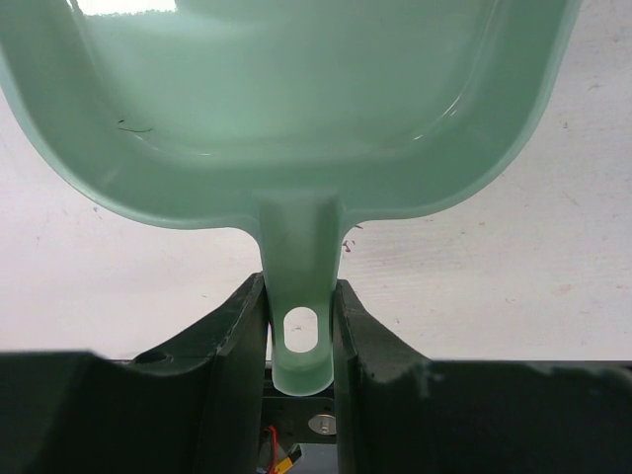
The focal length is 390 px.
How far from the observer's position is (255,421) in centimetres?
11.1

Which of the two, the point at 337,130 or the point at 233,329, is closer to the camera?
the point at 233,329

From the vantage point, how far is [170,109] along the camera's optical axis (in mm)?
124

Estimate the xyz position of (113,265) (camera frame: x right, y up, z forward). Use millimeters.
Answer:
(-146, -17, 281)

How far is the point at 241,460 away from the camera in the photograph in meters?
0.093

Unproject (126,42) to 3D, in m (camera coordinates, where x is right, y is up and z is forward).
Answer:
(-0.055, 0.058, 0.113)

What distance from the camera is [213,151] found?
0.130 m

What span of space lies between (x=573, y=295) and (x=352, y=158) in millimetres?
200

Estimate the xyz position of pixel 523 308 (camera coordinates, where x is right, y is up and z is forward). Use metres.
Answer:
(0.139, -0.044, 0.255)

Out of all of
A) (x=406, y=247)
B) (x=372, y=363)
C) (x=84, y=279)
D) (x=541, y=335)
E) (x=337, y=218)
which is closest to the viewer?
(x=372, y=363)

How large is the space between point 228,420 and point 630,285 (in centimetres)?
26.3

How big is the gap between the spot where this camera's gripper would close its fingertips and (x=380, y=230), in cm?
10.2

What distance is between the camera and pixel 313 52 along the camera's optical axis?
11.6cm

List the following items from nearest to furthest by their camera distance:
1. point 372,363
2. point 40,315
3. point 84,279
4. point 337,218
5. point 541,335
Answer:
point 372,363
point 337,218
point 541,335
point 84,279
point 40,315

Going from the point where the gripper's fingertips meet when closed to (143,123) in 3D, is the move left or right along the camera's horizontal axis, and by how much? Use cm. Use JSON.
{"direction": "left", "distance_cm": 5.0}

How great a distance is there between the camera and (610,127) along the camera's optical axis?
18.9 centimetres

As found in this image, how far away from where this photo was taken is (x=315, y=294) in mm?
128

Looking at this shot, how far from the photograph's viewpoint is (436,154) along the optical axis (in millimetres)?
124

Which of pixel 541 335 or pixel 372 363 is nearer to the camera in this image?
pixel 372 363

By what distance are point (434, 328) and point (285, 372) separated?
0.165 metres

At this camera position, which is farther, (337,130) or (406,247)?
(406,247)

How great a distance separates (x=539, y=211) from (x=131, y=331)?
0.309m

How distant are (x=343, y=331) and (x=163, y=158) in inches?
3.27

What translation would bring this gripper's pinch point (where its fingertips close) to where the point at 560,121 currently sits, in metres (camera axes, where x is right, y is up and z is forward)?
(0.127, 0.076, 0.041)

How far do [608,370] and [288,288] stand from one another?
10.0cm

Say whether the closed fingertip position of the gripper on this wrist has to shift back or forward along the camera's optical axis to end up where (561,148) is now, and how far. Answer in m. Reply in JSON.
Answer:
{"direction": "forward", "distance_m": 0.048}

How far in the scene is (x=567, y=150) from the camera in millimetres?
197
